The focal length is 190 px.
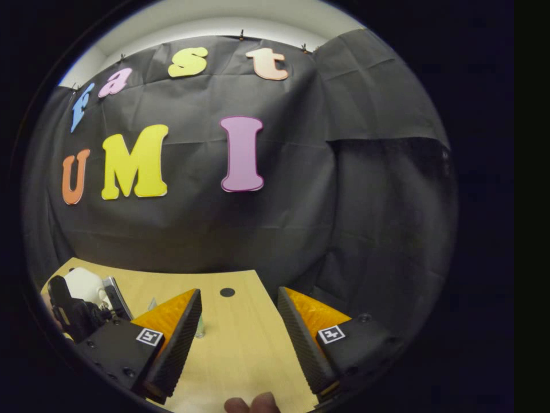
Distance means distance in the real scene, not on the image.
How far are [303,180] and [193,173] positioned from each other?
1.498 ft

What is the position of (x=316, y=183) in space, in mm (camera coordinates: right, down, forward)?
(189, -117, 830)

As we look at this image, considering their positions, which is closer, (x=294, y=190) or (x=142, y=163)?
(x=142, y=163)

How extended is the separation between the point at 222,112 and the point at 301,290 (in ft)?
3.398

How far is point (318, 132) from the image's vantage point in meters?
0.804

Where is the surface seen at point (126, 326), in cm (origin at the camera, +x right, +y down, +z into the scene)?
(-6.8, 6.5, 5.0)

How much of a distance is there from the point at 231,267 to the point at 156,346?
0.767 metres

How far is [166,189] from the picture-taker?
2.055 ft

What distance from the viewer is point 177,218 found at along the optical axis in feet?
2.145

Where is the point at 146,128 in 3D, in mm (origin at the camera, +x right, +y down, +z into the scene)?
(-476, -371, 559)

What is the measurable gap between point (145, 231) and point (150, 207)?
113 millimetres

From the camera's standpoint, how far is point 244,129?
2.240 ft

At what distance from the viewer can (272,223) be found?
789 mm

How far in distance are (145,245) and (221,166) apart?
0.484 m

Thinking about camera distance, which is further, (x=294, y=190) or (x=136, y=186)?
(x=294, y=190)

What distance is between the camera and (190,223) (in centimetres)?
67.5

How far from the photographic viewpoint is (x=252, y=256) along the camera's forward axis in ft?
2.574

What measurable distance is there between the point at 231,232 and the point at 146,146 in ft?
1.724

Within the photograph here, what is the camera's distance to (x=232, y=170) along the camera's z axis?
69.2 centimetres

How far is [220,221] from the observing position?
71.4 centimetres
